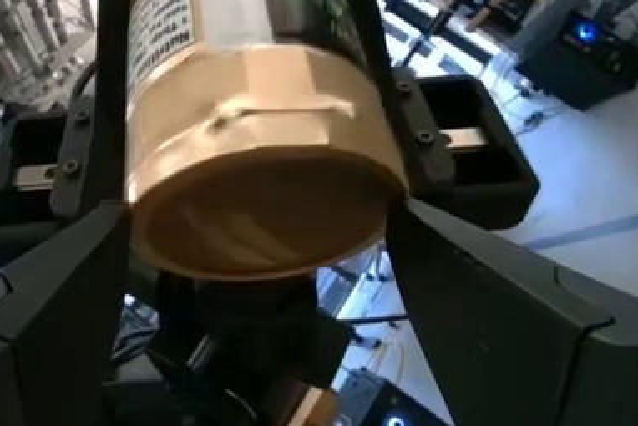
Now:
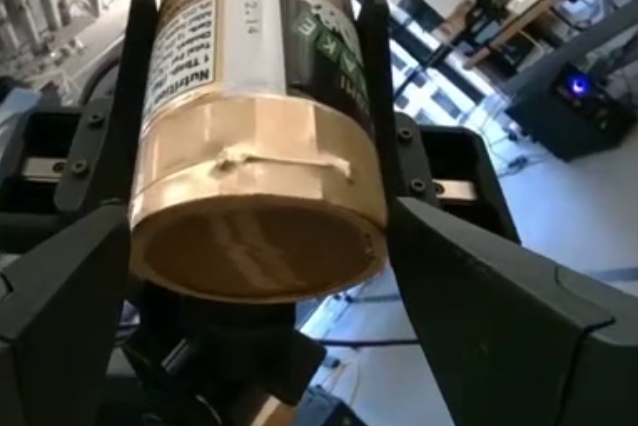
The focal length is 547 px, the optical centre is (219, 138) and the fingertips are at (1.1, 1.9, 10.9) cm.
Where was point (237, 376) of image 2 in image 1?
[264, 367]
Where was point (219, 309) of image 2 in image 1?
[236, 298]
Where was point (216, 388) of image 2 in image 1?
[244, 381]
